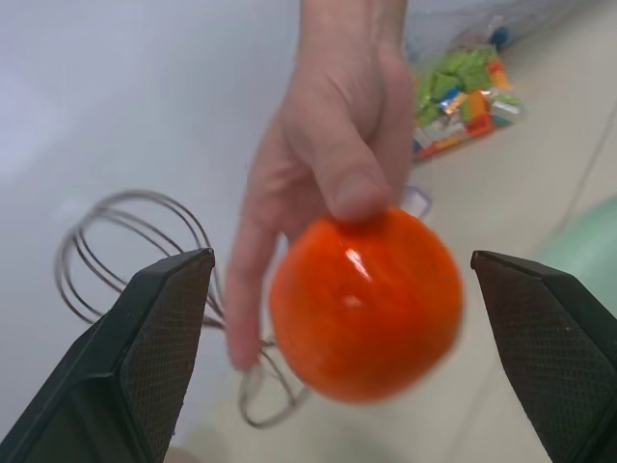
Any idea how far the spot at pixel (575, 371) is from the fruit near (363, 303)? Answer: About 46 mm.
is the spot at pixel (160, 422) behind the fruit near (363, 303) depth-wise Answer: Nope.
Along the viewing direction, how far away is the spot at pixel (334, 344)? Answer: About 100 mm.
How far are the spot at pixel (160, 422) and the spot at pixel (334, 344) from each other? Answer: About 45 mm.
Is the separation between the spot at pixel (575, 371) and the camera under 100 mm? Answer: Yep.
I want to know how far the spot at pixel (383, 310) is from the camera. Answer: About 96 mm.
